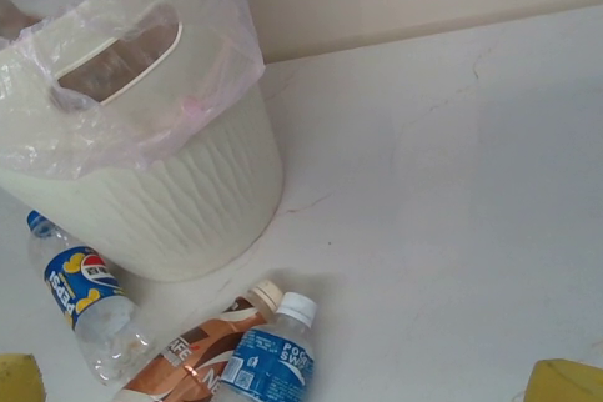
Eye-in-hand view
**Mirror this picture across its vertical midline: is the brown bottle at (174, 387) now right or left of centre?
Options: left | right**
right

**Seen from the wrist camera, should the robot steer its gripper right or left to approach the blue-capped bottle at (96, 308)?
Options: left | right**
left

